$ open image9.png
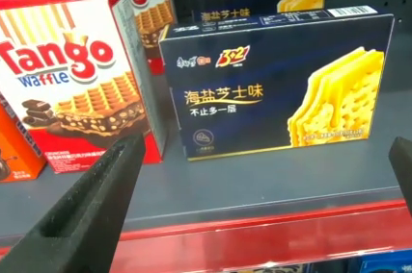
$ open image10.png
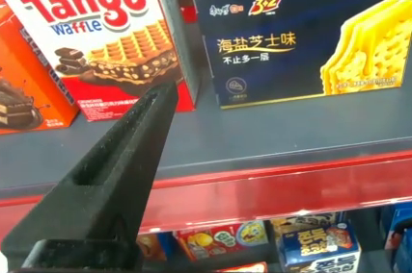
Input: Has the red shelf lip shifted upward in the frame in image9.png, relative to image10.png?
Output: no
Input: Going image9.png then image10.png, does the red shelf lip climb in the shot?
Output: yes
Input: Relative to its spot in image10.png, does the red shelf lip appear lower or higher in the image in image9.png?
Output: lower
